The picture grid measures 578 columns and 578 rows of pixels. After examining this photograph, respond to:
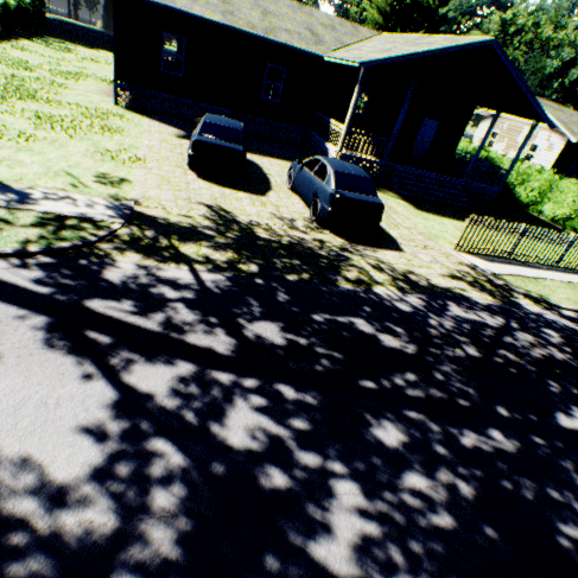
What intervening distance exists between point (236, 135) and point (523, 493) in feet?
40.7

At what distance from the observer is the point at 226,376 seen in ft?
17.0

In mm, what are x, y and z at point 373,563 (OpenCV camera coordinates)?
(824, 2688, 3506)

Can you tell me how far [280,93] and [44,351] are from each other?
65.2 feet

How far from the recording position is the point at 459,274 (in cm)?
1117

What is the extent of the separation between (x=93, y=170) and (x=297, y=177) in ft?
20.9

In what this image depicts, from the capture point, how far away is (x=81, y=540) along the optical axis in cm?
305

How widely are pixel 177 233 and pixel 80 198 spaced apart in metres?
2.40

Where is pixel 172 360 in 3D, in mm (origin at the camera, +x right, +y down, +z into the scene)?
(-1624, 1004, 5202)

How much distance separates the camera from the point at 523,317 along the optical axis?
974 cm

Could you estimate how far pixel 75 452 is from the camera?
3.70m

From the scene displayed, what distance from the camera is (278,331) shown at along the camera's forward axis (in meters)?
6.44

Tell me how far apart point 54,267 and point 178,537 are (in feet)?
16.4

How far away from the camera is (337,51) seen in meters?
20.4

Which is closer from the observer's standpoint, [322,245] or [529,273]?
[322,245]

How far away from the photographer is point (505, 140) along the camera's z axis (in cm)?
3697

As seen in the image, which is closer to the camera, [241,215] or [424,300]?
[424,300]

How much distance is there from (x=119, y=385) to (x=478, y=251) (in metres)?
12.6

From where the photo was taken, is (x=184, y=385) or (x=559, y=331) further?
(x=559, y=331)

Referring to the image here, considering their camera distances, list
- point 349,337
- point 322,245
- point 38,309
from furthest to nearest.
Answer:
1. point 322,245
2. point 349,337
3. point 38,309

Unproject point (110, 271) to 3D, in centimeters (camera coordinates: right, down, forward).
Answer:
(-315, -29, 673)

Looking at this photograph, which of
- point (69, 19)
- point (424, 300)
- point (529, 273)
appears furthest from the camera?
point (69, 19)

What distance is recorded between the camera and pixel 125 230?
8.12m
